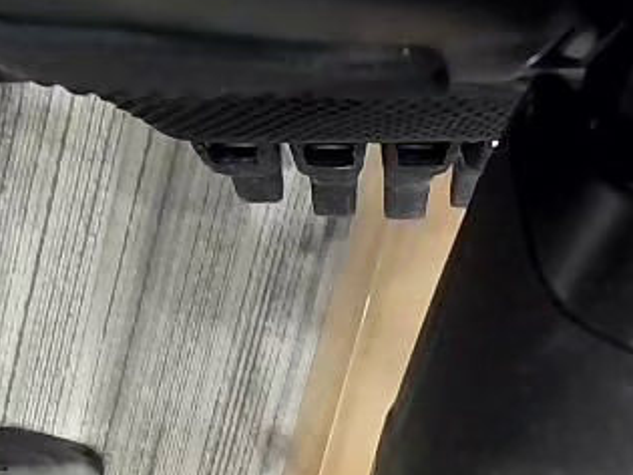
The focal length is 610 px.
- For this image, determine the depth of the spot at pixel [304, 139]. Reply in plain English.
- 4.3 inches from the camera.
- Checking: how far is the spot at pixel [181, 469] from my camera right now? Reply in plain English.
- Close to 24.8 inches.
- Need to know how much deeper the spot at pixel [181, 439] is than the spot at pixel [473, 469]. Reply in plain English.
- Looks like 21.1 inches.
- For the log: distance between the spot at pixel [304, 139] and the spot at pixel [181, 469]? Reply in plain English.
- Looks like 23.3 inches.
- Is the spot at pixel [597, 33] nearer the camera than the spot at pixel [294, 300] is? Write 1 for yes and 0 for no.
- 1
